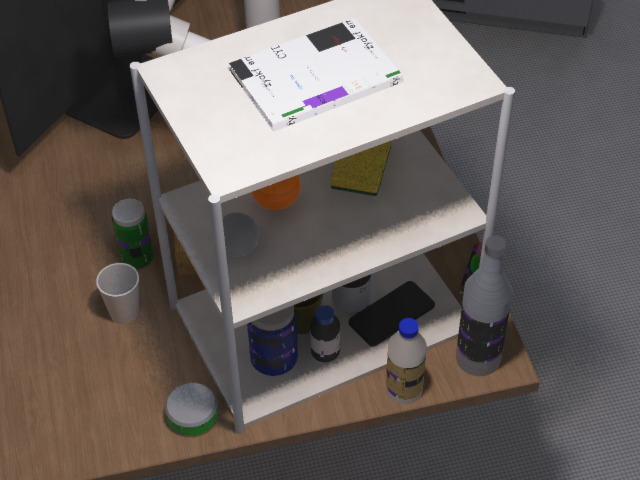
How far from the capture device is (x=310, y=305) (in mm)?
2149

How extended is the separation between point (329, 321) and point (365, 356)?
0.116m

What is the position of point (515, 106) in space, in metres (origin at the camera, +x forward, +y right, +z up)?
(3.534, 0.550, 0.376)

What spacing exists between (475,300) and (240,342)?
42.2 centimetres

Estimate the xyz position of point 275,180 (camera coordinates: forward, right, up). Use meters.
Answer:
(1.627, -0.058, 0.077)

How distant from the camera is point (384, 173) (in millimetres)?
1996

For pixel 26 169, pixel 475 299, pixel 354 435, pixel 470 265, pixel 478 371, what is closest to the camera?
pixel 475 299

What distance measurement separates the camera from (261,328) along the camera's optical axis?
6.496 feet

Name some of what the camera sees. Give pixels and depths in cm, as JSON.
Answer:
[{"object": "bottle", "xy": [406, 363], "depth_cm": 196.6}, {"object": "jar", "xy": [132, 233], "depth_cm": 216.2}]

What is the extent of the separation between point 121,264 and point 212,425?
324mm

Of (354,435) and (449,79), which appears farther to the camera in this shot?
(354,435)

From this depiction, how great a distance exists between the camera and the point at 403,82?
5.684ft

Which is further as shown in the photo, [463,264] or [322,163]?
[463,264]

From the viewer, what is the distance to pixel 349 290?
2.106 m

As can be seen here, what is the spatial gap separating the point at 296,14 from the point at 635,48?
2.105 meters

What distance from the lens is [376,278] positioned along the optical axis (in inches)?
86.94

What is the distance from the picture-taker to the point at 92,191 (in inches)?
93.11

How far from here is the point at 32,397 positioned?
2.071m
